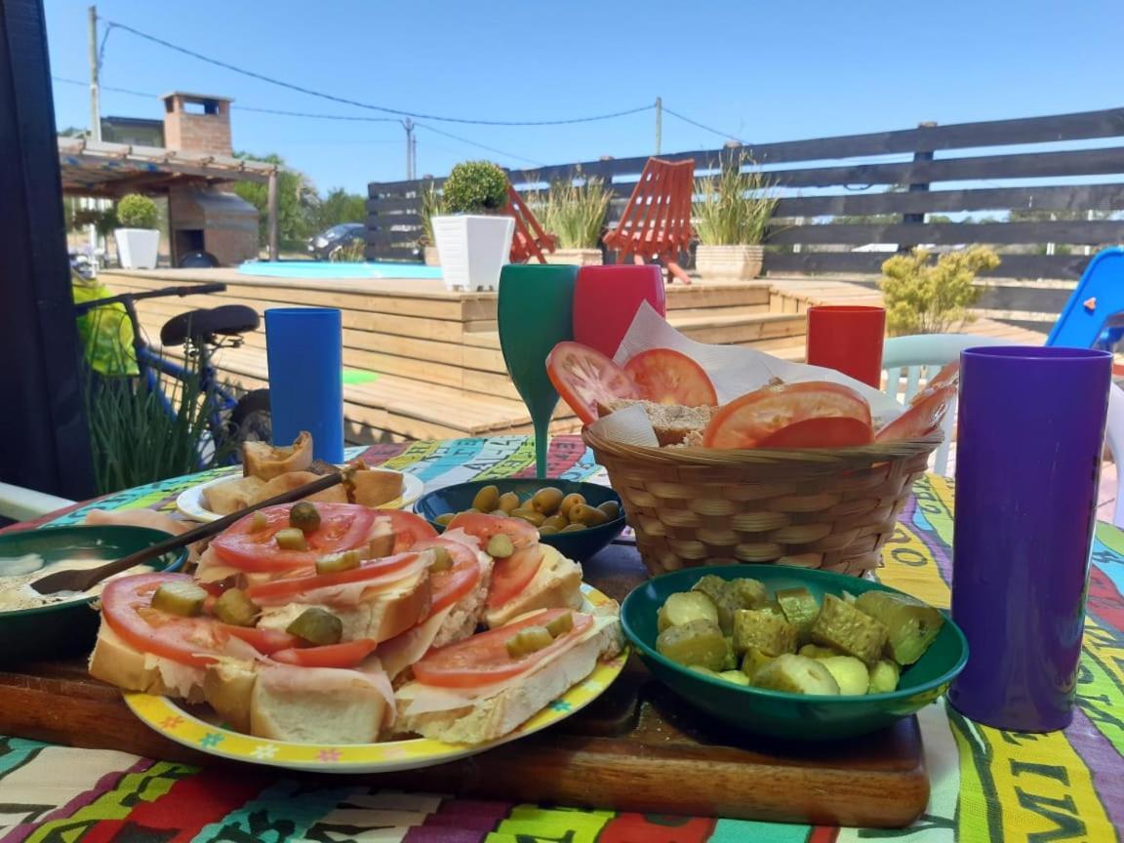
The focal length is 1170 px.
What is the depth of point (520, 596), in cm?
54.4
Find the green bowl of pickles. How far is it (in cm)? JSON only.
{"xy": [792, 650], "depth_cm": 51.6}
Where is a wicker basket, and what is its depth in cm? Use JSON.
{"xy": [764, 501], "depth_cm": 60.0}
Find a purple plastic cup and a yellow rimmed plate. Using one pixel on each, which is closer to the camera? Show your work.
Purple plastic cup: pixel (1026, 529), depth ≈ 51.7 cm
Yellow rimmed plate: pixel (357, 753), depth ≈ 45.0 cm
Comparison: 45.0 < 51.7
Closer to the camera: yellow rimmed plate
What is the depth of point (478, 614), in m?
0.539
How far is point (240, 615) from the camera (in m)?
0.505
